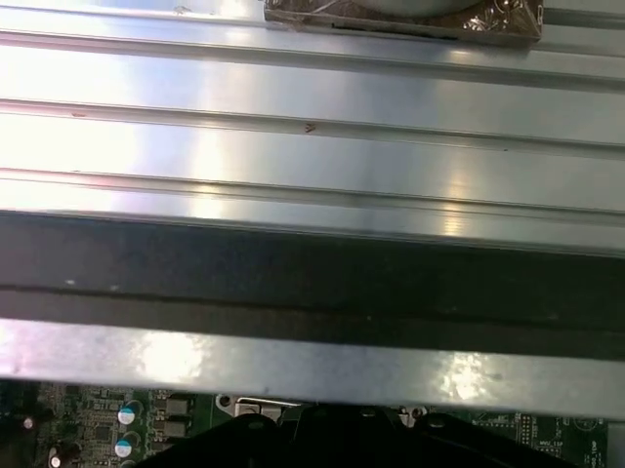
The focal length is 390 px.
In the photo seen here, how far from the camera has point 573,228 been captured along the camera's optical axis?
0.226 metres

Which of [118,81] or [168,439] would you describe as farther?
[118,81]

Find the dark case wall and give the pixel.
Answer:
(313,277)

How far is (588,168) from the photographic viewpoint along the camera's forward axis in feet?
0.726

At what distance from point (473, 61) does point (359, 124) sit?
7.6 centimetres

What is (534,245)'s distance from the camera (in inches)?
8.85

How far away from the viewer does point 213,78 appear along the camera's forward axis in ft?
0.729

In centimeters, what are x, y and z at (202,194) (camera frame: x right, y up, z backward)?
(-6.1, 2.5, -22.2)

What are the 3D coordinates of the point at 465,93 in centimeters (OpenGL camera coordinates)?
(9.0, 8.5, -22.4)

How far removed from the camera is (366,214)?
22.4 cm

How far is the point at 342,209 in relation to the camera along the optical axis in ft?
0.735

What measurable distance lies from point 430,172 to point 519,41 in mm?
90

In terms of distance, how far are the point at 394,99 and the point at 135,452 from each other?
230 millimetres

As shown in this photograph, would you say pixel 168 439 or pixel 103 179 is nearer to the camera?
pixel 168 439

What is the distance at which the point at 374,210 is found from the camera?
0.224m

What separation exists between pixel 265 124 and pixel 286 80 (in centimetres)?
2.8

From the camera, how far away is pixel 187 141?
221 millimetres
